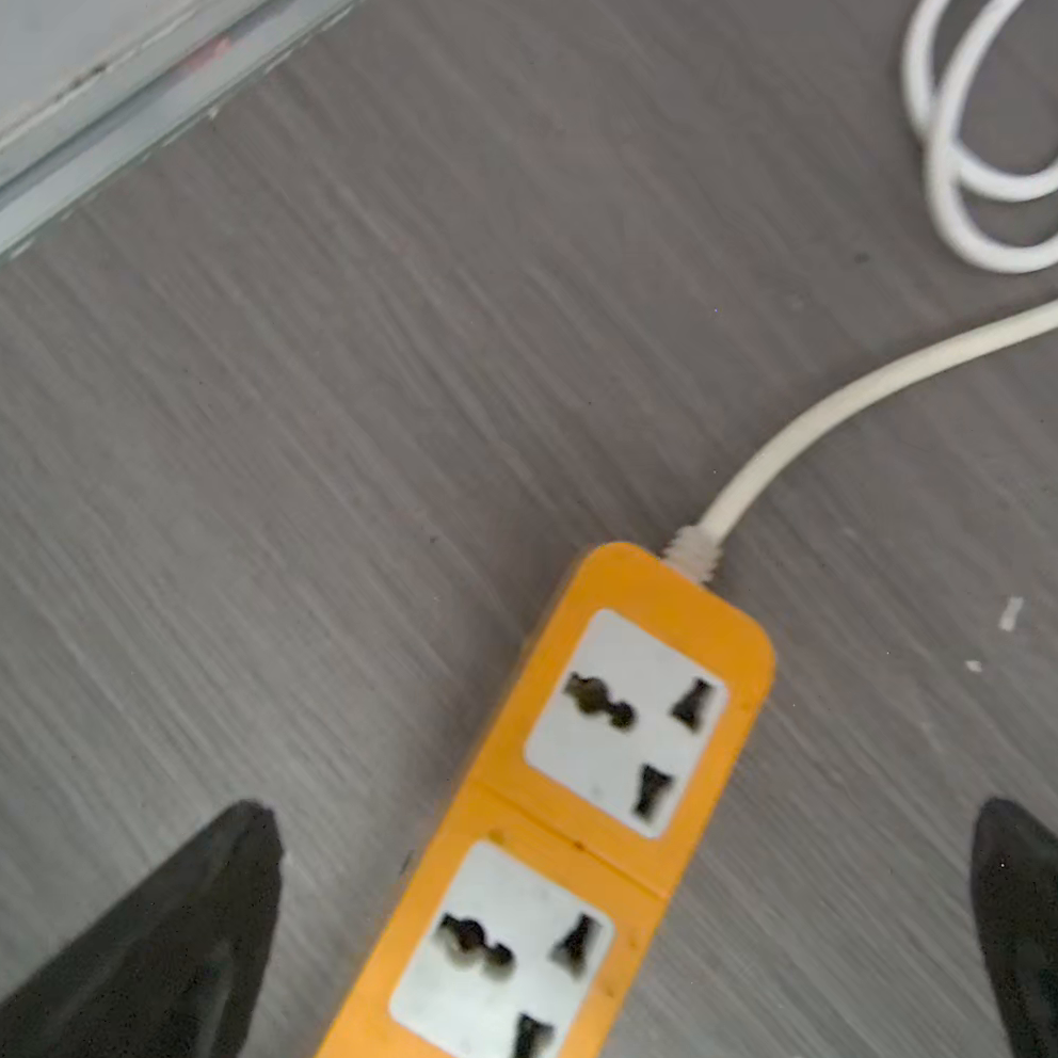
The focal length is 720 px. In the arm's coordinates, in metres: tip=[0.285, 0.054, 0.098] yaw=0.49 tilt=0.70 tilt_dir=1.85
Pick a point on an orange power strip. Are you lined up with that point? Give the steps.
Orange power strip: pixel (628, 725)
Where the gripper would land if lowered straight down: (564, 766)
Gap right in the picture: about 0.014 m
Gap up in the picture: about 0.006 m
Picture right, in the arm's axes = (cos(yaw), sin(yaw)) = (cos(0.49), sin(0.49)) = (0.882, 0.471)
Picture up, in the arm's axes = (-sin(yaw), cos(yaw)) = (-0.471, 0.882)
Move = gap right * picture right + gap up * picture up = 0.014 * (0.882, 0.471) + 0.006 * (-0.471, 0.882) = (0.010, 0.012) m
Goal = tip + move = (0.285, 0.054) + (0.010, 0.012) = (0.295, 0.066) m
Length of the move = sqrt(0.010^2 + 0.012^2) = 0.016 m
Lined up (within 0.02 m)? 0.016 < 0.02, so yes
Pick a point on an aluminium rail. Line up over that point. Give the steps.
Aluminium rail: pixel (5, 193)
Where the gripper would land if lowered straight down: (564, 766)
Gap right in the picture: about -0.143 m
Gap up in the picture: about 0.129 m
Picture right, in the arm's axes = (cos(yaw), sin(yaw)) = (cos(0.49), sin(0.49)) = (0.882, 0.471)
Picture up, in the arm's axes = (-sin(yaw), cos(yaw)) = (-0.471, 0.882)
Move = gap right * picture right + gap up * picture up = -0.143 * (0.882, 0.471) + 0.129 * (-0.471, 0.882) = (-0.187, 0.046) m
Goal = tip + move = (0.285, 0.054) + (-0.187, 0.046) = (0.098, 0.100) m
Length of the move = sqrt((-0.187)^2 + 0.046^2) = 0.193 m
Lined up before the move (within 0.02 m)? 0.193 >= 0.02, so no
